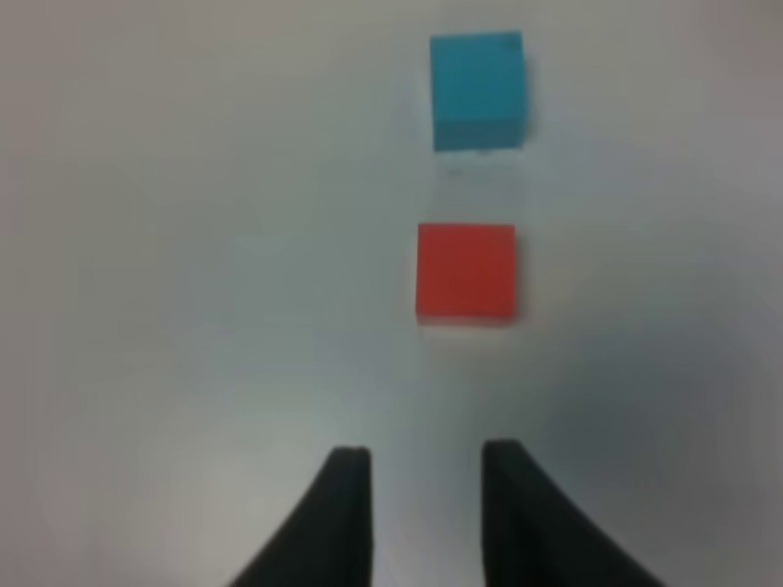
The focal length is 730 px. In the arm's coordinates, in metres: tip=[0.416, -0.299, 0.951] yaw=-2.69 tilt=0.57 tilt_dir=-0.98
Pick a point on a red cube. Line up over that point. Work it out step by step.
Red cube: at (466, 270)
Going straight down, the gripper lands at: (439, 448)
Offset right in the image ≈ 0.013 m
Offset up in the image ≈ 0.074 m
Image right, in the arm's axes = (cos(yaw), sin(yaw)) = (cos(-2.69), sin(-2.69)) = (-0.900, -0.436)
Image up, in the arm's axes = (-sin(yaw), cos(yaw)) = (0.436, -0.900)
Move = offset right × image right + offset up × image up = 0.013 × (-0.900, -0.436) + 0.074 × (0.436, -0.900) = (0.021, -0.072) m
Target = tip + move = (0.416, -0.299) + (0.021, -0.072) = (0.437, -0.371) m
Length of the move = √(0.021² + (-0.072)²) = 0.075 m
Already lined up (within 0.02 m)? 0.075 ≥ 0.02, so no
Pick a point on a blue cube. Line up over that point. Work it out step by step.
Blue cube: at (476, 88)
Going straight down, the gripper lands at: (439, 448)
Offset right in the image ≈ 0.018 m
Offset up in the image ≈ 0.155 m
Image right, in the arm's axes = (cos(yaw), sin(yaw)) = (cos(-2.69), sin(-2.69)) = (-0.900, -0.436)
Image up, in the arm's axes = (-sin(yaw), cos(yaw)) = (0.436, -0.900)
Move = offset right × image right + offset up × image up = 0.018 × (-0.900, -0.436) + 0.155 × (0.436, -0.900) = (0.051, -0.147) m
Target = tip + move = (0.416, -0.299) + (0.051, -0.147) = (0.467, -0.446) m
Length of the move = √(0.051² + (-0.147)²) = 0.156 m
Already lined up (within 0.02 m)? 0.156 ≥ 0.02, so no
